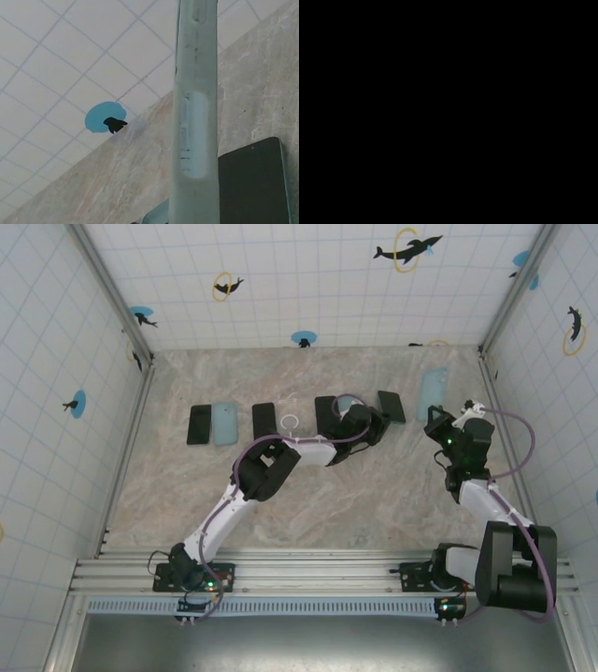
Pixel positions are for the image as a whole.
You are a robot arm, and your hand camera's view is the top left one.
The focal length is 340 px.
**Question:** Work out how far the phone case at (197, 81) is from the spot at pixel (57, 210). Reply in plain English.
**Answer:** About 0.610 meters.

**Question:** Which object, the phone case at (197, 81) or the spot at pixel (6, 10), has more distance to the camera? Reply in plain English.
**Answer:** The spot at pixel (6, 10) is the farther one.

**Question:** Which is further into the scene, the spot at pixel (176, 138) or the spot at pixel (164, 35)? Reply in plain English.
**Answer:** The spot at pixel (164, 35) is farther.

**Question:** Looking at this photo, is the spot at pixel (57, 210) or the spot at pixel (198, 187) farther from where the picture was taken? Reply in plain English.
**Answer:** The spot at pixel (57, 210) is the more distant one.

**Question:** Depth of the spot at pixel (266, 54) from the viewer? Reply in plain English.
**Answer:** 0.409 meters or so.

